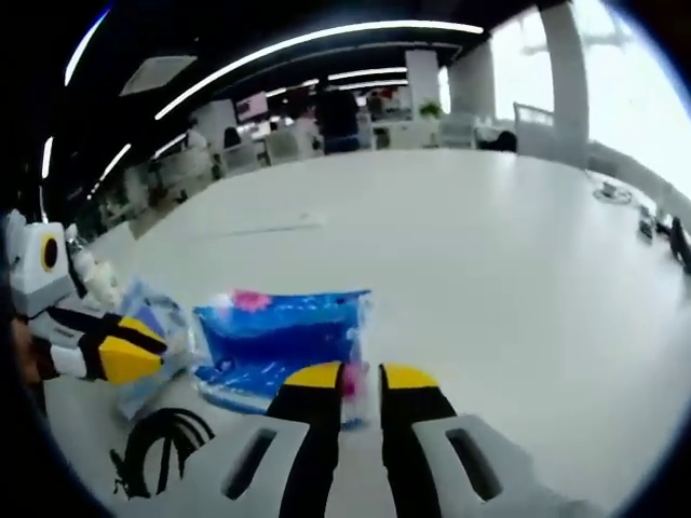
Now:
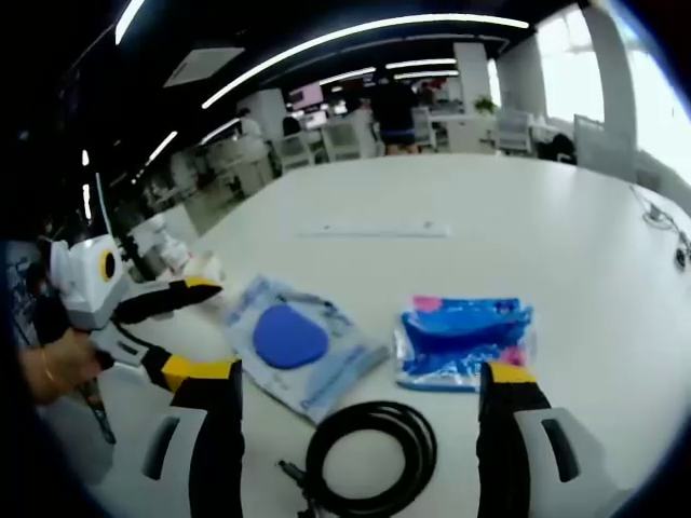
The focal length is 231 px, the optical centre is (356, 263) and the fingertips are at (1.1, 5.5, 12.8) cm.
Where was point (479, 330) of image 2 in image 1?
[282, 332]
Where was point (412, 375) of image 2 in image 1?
[211, 383]
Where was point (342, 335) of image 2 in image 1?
[172, 336]
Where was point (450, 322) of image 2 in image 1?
[257, 323]
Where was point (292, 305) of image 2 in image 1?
[151, 308]
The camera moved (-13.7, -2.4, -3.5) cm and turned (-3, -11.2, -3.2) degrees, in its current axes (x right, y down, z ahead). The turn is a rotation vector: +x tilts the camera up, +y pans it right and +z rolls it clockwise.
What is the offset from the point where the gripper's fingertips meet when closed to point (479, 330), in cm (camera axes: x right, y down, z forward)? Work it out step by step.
Same point in image 1: (282, 332)
Lens distortion: too large to triangulate
Estimated depth ≈ 18.0 cm
Right of the camera ≈ 11.1 cm
Down from the camera ≈ 6.0 cm
From the fingertips = (right, down, depth) - fingertips = (11.1, 6.0, 18.0) - (1.1, 5.5, 12.8) = (10.0, 0.5, 5.2) cm
Is that point where the fingertips would close? no
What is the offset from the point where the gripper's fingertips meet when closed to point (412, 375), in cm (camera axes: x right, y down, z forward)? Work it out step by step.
Same point in image 1: (211, 383)
Lens distortion: too large to triangulate
Estimated depth ≈ 18.8 cm
Right of the camera ≈ 5.2 cm
Down from the camera ≈ 10.1 cm
From the fingertips = (right, down, depth) - fingertips = (5.2, 10.1, 18.8) - (1.1, 5.5, 12.8) = (4.1, 4.6, 6.0) cm
Is that point where the fingertips would close? no
